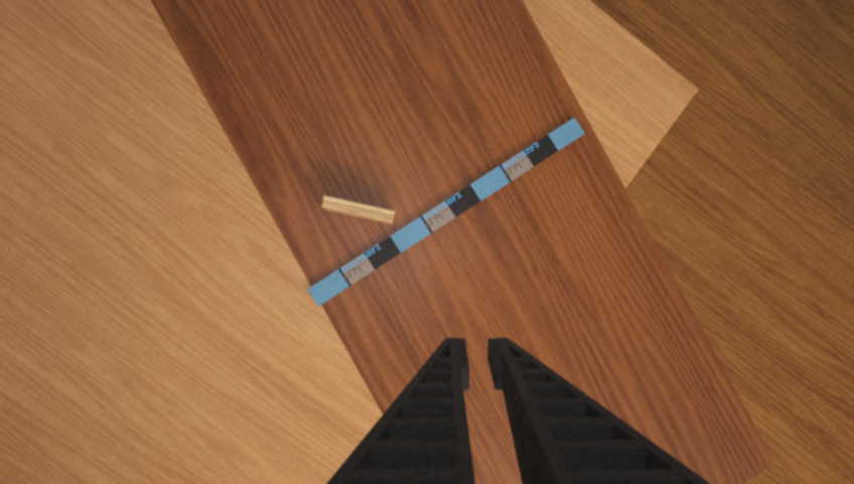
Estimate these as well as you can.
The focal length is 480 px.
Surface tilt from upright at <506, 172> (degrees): 90
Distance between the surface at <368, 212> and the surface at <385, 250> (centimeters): 4
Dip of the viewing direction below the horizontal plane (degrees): 85
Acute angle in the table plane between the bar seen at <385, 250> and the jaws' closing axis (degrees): 32
